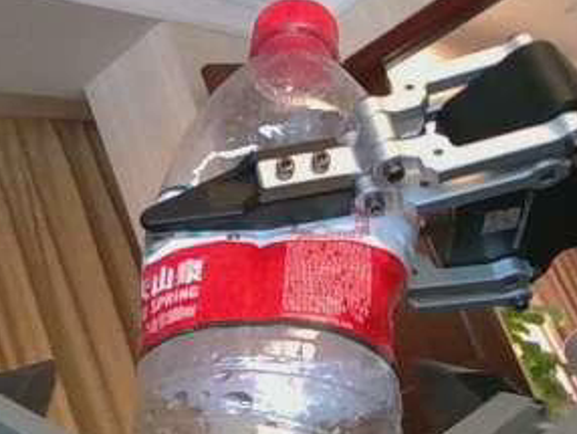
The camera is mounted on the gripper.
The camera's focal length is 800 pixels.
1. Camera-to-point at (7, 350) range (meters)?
2.53 metres
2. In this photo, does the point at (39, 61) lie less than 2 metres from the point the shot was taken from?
no
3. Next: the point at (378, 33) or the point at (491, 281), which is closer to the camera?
the point at (491, 281)
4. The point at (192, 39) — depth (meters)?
2.58 metres
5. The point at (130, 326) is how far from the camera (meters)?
2.84 metres
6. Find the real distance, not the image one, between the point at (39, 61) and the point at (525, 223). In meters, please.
2.46 metres
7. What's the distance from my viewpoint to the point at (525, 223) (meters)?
0.23 metres
